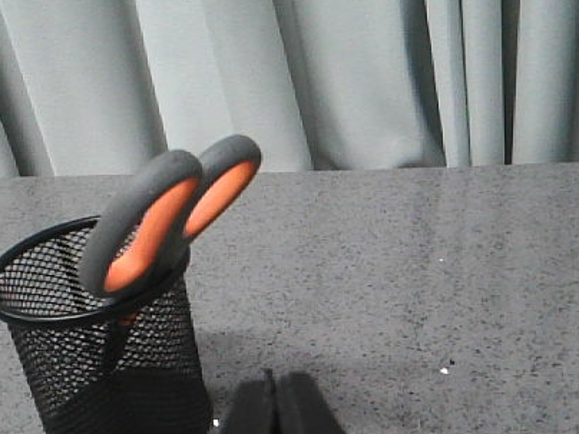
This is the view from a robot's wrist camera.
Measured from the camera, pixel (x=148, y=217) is 23.6 centimetres away.
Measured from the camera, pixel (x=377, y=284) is 43.9 centimetres away.
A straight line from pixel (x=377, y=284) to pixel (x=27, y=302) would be 21.3 centimetres long.
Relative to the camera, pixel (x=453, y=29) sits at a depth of 56.0 centimetres.
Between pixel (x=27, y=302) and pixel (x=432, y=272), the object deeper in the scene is pixel (x=432, y=272).
